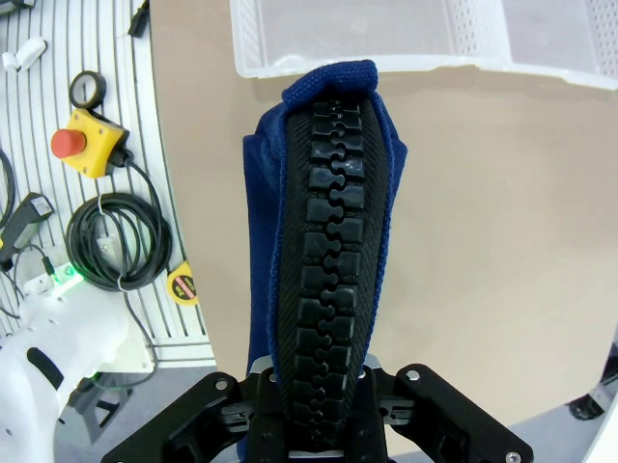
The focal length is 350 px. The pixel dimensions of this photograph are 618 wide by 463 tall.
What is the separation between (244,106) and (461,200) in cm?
23.1

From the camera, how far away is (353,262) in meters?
0.076

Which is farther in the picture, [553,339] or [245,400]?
[553,339]

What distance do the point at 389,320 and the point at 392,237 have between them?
0.094 meters

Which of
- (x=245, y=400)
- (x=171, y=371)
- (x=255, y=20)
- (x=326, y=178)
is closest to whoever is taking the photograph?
(x=326, y=178)

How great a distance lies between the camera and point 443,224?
13.43 inches

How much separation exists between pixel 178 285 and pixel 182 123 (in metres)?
0.253

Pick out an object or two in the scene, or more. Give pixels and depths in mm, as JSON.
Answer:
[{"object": "red stop button", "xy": [89, 152], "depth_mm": 388}, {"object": "pouch", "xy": [324, 221], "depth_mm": 76}]

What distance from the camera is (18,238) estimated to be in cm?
43.8

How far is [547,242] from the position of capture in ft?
1.147

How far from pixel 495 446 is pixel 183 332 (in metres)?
0.523

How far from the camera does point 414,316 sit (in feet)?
1.216

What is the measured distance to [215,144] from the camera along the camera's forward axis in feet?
1.038

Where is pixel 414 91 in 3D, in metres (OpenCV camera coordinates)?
(0.100, -0.140, 0.304)

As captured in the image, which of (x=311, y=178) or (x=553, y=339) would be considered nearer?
(x=311, y=178)

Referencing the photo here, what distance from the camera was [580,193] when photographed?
1.091 feet

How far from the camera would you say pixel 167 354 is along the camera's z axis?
1.760 feet

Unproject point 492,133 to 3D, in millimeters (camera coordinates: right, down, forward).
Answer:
(187, -107, 315)
